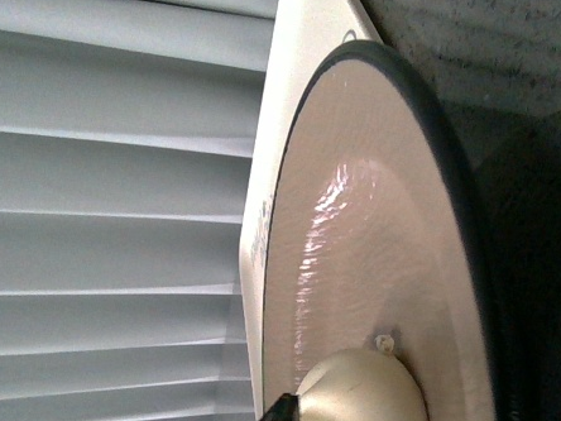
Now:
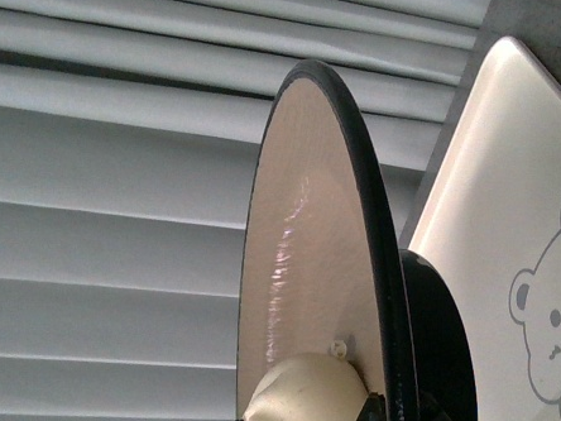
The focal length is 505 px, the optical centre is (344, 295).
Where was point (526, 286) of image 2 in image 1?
hidden
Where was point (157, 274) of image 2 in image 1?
[11, 193]
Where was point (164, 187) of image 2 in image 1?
out of view
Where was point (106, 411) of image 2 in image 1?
out of view
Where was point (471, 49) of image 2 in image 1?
out of view
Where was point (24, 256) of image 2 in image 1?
out of view
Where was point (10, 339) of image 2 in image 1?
out of view
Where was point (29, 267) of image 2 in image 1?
out of view
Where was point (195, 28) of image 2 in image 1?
out of view
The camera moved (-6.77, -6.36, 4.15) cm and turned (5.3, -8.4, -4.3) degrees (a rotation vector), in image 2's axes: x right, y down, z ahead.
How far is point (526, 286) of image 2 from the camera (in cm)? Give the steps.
Same point in image 1: hidden, so can't triangulate
Depth ~ 30.5 cm
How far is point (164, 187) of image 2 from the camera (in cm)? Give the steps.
Same point in image 1: out of view, so can't triangulate
Depth ~ 51.3 cm
